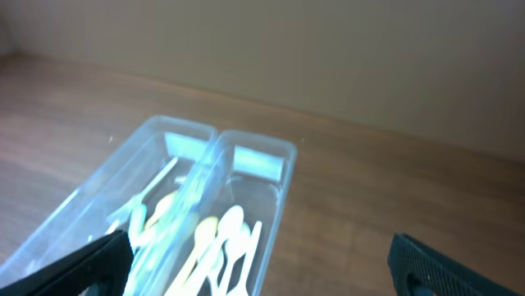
The forward distance from the fingertips along the approach axis to the white spoon at (238, 242) is 234 millimeters.
The TCP must translate sideways to align with the white spoon at (238, 242), by 35 millimeters left.
Straight-line range from the fingertips to the yellow spoon at (165, 202): 397 millimeters.
